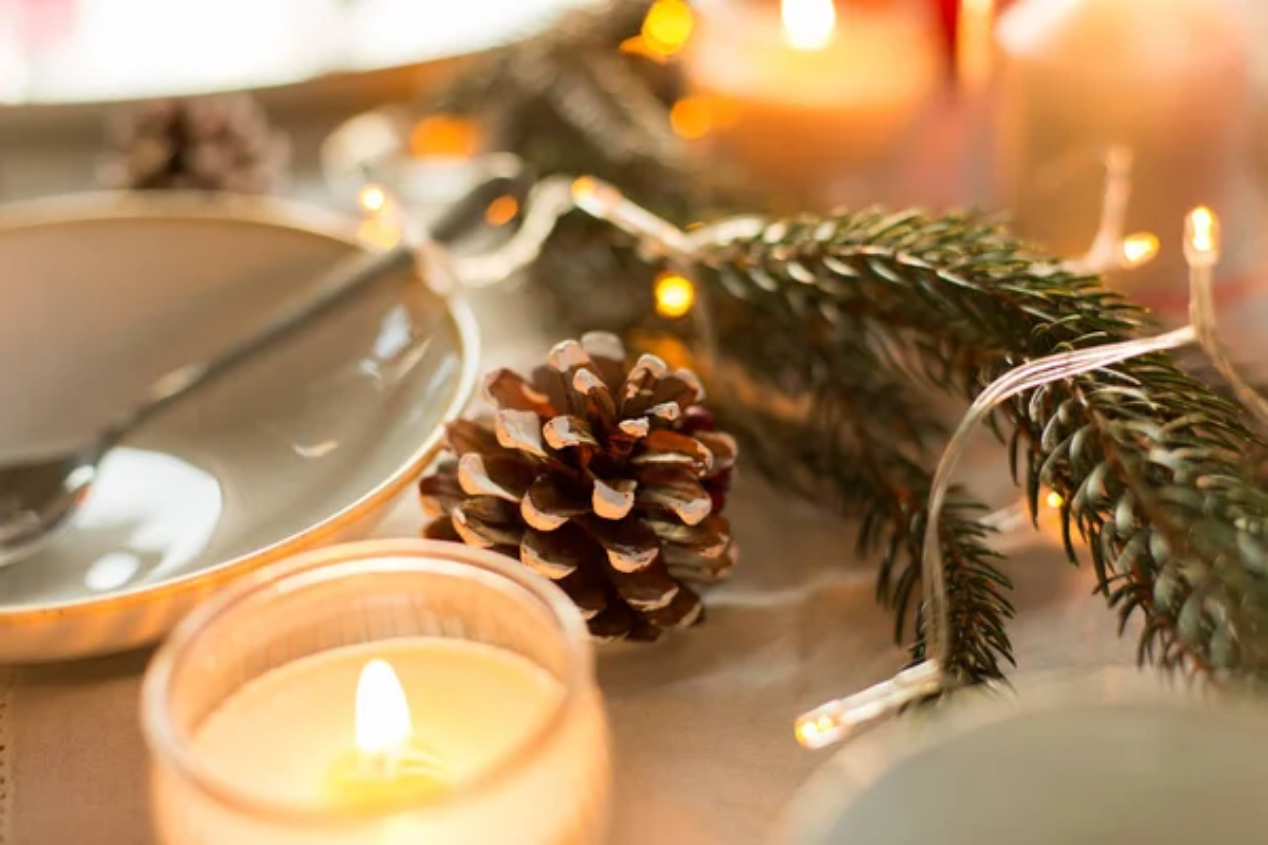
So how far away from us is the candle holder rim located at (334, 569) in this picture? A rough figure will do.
I'd say 34 cm.
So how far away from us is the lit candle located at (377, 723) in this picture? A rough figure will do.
I'd say 34 cm.
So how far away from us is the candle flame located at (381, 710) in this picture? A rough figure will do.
I'd say 33 cm.
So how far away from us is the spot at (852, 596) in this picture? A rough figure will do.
I'd say 41 cm.
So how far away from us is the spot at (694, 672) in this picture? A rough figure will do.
I'd say 39 cm.
